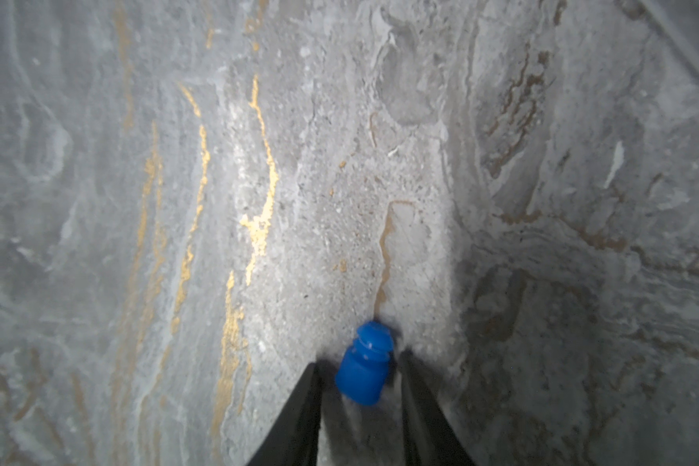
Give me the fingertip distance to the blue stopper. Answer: 0.5 inches.
